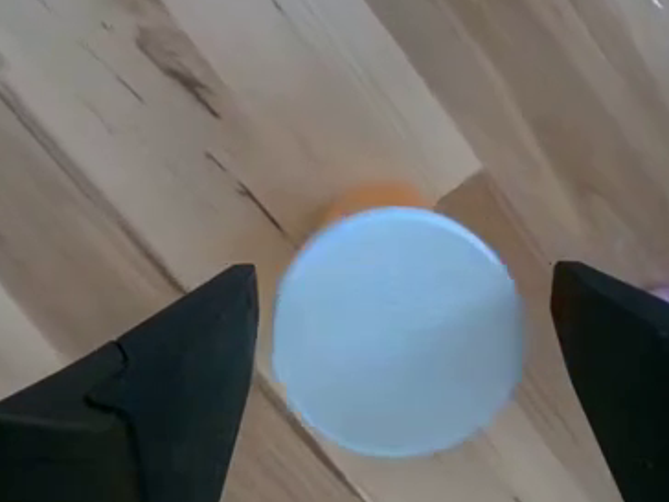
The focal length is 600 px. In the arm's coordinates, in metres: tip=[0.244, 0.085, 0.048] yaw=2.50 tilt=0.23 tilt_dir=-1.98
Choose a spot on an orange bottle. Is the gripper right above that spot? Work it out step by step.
Orange bottle: pixel (396, 330)
Where the gripper would land: (415, 288)
Offset right in the picture ≈ -0.004 m
Offset up in the picture ≈ 0.000 m
Picture right, in the arm's axes = (cos(yaw), sin(yaw)) = (cos(2.50), sin(2.50)) = (-0.801, 0.598)
Picture up, in the arm's axes = (-sin(yaw), cos(yaw)) = (-0.598, -0.801)
Move = offset right × picture right + offset up × picture up = -0.004 × (-0.801, 0.598) + 0.000 × (-0.598, -0.801) = (0.003, -0.002) m
Goal = tip + move = (0.244, 0.085) + (0.003, -0.002) = (0.247, 0.083) m
Length of the move = √(0.003² + (-0.002)²) = 0.004 m
Lined up (within 0.02 m)? 0.004 < 0.02, so yes
